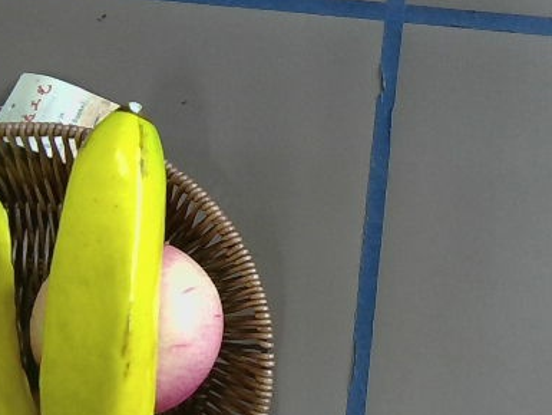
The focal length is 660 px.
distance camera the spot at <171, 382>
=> 28.9 centimetres.
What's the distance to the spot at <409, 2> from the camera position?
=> 36.1 centimetres.
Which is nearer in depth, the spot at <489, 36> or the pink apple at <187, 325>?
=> The pink apple at <187, 325>.
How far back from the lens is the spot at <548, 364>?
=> 34.0 centimetres.
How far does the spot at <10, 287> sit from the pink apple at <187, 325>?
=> 8.4 centimetres.
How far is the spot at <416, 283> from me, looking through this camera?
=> 35.0 centimetres.
